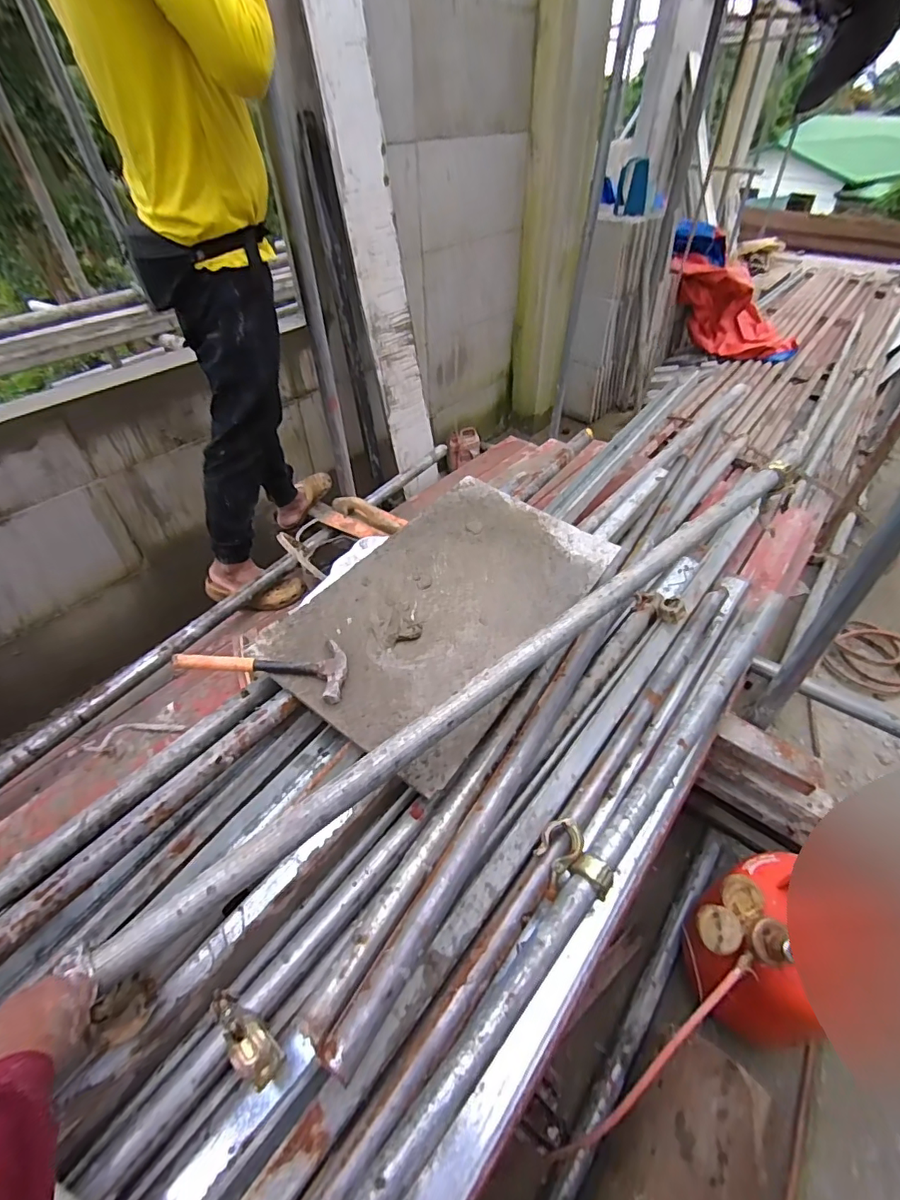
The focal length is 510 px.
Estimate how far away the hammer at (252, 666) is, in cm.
94.0
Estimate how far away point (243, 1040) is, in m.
0.634
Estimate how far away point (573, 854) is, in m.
0.788
